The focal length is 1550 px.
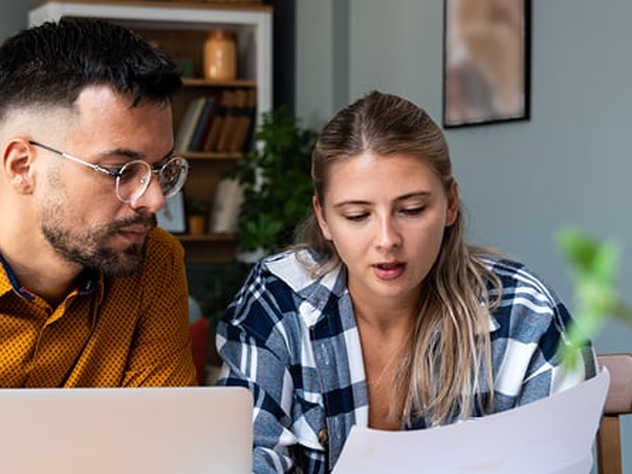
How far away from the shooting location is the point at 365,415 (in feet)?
6.71

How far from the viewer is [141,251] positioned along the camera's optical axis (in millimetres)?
2049

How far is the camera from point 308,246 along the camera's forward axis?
2178 millimetres

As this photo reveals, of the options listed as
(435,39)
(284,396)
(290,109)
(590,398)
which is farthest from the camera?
(290,109)

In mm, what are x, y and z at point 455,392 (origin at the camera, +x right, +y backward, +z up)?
(180, -2002, -201)

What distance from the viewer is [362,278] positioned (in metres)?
2.03

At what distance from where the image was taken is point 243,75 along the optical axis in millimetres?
6527

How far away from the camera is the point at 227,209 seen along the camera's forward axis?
640 cm

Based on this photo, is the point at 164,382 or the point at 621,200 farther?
the point at 621,200

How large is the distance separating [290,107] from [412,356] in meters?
4.55

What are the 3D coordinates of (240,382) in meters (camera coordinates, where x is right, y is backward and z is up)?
(-0.10, -2.03, -0.19)

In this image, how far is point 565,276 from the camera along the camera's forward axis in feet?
15.3

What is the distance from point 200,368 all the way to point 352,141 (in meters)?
2.40

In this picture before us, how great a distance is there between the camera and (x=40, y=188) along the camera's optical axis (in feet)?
6.66

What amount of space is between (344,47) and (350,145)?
3.99 meters

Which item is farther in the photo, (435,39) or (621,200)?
(435,39)

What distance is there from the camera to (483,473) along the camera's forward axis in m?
1.53

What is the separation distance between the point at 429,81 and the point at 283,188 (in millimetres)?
689

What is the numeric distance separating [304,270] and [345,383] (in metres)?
0.17

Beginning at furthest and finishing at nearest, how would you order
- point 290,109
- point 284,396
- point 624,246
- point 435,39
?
point 290,109 → point 435,39 → point 624,246 → point 284,396

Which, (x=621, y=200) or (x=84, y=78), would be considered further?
(x=621, y=200)

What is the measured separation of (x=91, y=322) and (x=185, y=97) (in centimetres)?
448

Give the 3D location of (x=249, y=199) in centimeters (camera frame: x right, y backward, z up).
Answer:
(-25, -578, 14)
